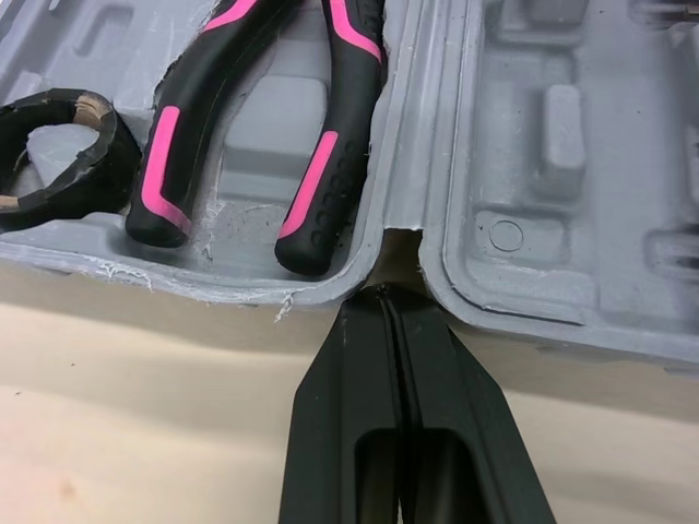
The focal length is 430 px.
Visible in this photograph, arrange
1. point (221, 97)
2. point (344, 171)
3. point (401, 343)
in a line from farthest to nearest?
point (221, 97), point (344, 171), point (401, 343)

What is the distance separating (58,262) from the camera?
0.090 meters

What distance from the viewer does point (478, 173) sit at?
10.6 centimetres

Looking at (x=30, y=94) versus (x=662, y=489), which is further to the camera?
(x=30, y=94)

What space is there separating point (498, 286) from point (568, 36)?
0.081 meters

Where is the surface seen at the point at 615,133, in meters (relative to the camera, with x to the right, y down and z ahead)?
(0.066, -0.032, 0.105)

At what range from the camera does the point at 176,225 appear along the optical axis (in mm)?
103

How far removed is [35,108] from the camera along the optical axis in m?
0.118

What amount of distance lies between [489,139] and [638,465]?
0.265 ft

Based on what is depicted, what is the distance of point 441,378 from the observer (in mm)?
64

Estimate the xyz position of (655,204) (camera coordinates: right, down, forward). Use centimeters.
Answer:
(7.0, -1.3, 9.8)

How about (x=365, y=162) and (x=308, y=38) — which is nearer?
(x=365, y=162)

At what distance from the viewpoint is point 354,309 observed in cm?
8.1

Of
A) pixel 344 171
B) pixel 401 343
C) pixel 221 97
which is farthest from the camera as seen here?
pixel 221 97

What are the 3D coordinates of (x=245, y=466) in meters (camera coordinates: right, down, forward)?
(-0.024, 0.047, 0.099)

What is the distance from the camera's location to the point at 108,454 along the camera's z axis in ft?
0.341

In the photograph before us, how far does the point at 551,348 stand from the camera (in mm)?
88

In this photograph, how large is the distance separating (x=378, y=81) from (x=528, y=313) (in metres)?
0.067

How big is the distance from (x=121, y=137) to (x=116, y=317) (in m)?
0.048

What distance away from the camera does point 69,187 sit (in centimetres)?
10.1

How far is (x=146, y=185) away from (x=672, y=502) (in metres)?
0.132

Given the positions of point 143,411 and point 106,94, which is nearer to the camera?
point 143,411

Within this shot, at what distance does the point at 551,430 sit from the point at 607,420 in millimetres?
12
